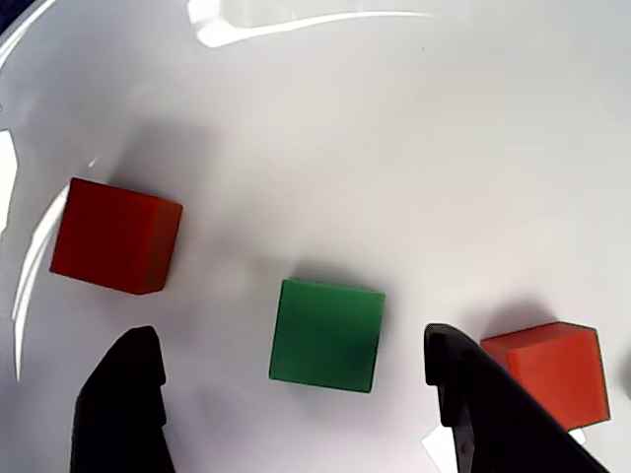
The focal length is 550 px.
Question: What depth would a depth sensor at the camera report for the surface at <403, 231>?
Answer: 0.127 metres

Question: What depth would a depth sensor at the camera report for the surface at <539, 353>?
Answer: 0.109 metres

Question: What depth would a depth sensor at the camera report for the surface at <603, 321>?
Answer: 0.131 metres

Question: What depth would a depth sensor at the camera report for the surface at <268, 433>?
Answer: 0.120 metres

